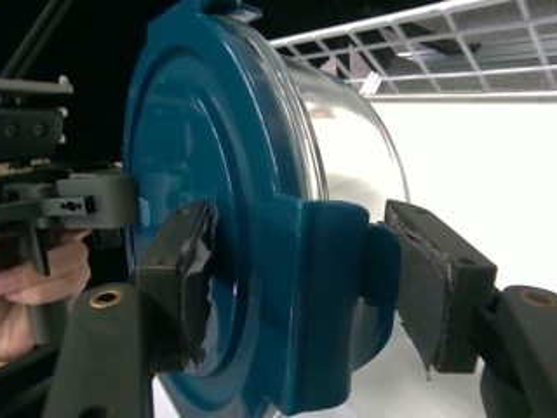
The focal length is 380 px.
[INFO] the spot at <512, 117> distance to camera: 6.5 in
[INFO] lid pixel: <220, 175>
